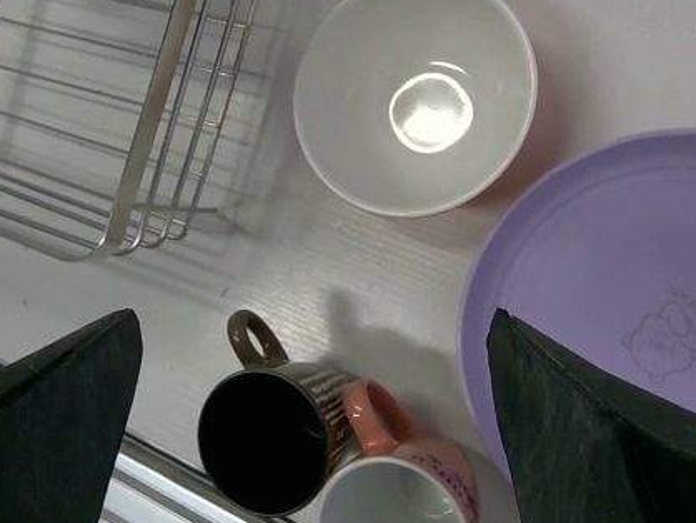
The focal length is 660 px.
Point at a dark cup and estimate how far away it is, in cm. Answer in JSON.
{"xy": [275, 432], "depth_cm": 34.4}
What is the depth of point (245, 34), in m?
0.402
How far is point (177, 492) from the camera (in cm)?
41.2
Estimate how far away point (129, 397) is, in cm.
14.4
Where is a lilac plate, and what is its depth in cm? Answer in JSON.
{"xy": [685, 259], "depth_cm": 31.2}
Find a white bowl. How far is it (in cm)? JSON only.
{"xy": [415, 82], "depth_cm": 36.1}
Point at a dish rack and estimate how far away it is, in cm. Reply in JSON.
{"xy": [45, 104], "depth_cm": 45.8}
